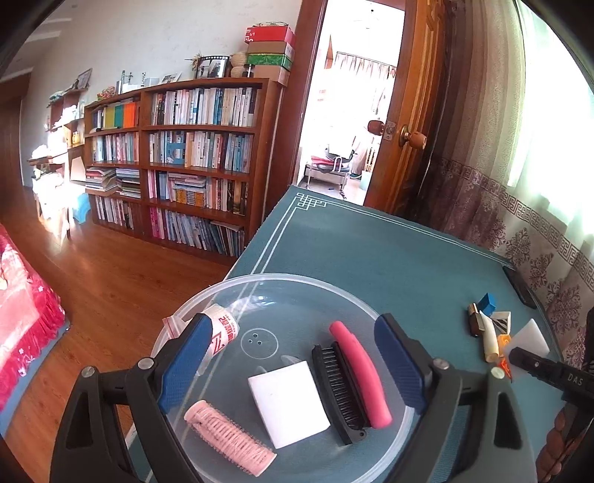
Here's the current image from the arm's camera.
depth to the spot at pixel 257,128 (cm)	93
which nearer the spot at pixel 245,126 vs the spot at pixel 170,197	spot at pixel 245,126
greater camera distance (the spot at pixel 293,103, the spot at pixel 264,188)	spot at pixel 264,188
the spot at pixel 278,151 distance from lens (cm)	119
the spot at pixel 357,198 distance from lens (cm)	309
